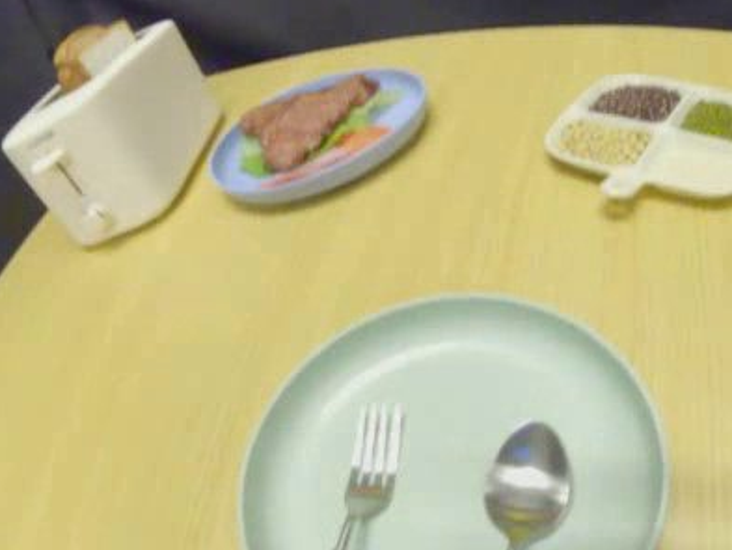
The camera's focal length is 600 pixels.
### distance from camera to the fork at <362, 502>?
Its depth is about 26.6 centimetres.

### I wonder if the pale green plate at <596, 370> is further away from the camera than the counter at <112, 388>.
No.

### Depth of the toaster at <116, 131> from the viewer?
Depth: 47.8 centimetres.

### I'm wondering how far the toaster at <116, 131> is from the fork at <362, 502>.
41.0 centimetres or so.

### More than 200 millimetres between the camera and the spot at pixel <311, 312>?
Yes.

